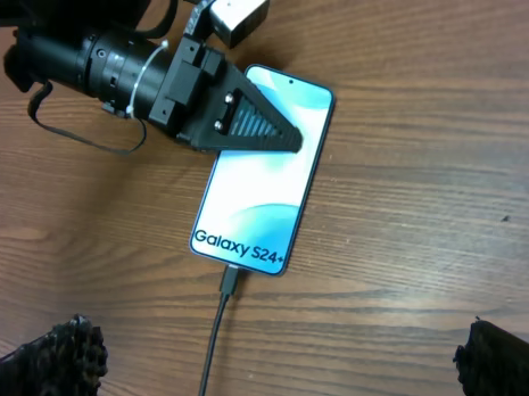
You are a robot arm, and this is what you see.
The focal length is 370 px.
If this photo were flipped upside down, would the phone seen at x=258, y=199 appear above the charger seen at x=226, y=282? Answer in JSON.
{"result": "no"}
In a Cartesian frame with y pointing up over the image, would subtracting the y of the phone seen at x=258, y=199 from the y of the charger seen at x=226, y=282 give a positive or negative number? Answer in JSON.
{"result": "negative"}
